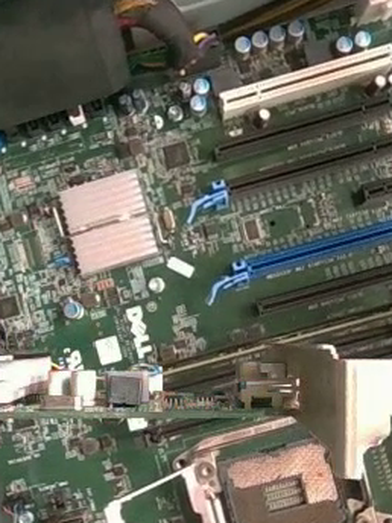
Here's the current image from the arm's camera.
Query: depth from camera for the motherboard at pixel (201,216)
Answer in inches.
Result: 12.4
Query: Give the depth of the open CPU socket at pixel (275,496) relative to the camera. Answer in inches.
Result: 11.7
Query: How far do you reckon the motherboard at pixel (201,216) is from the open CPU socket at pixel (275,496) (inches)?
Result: 5.8
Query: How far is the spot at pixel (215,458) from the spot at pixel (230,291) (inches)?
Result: 3.4
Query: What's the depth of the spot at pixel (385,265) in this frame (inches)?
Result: 12.1
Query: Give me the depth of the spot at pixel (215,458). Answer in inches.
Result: 11.7
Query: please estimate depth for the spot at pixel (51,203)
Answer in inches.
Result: 12.4
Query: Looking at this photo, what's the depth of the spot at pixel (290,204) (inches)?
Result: 12.4
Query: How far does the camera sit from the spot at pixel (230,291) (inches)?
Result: 12.2
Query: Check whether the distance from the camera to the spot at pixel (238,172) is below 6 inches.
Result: no
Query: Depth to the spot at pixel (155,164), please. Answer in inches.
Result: 12.5
